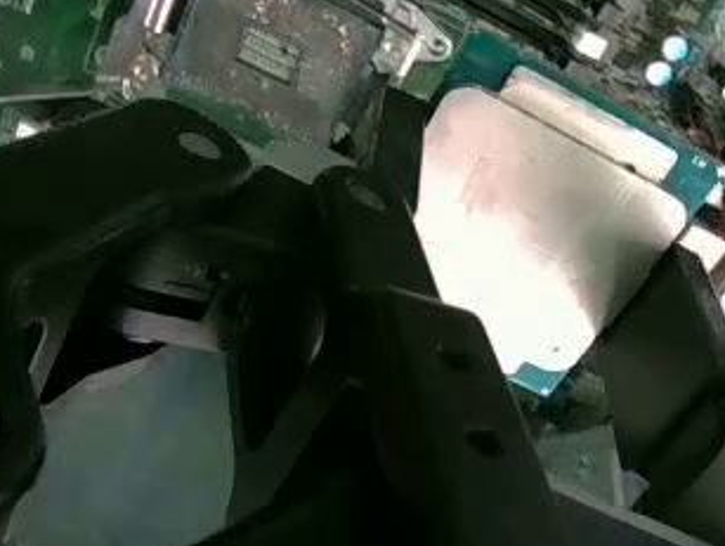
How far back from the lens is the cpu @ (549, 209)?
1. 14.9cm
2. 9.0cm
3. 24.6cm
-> 1
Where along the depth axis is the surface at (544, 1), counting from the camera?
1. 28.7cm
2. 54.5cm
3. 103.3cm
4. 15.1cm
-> 1
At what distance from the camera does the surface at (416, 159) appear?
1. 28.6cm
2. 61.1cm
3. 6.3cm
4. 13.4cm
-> 4
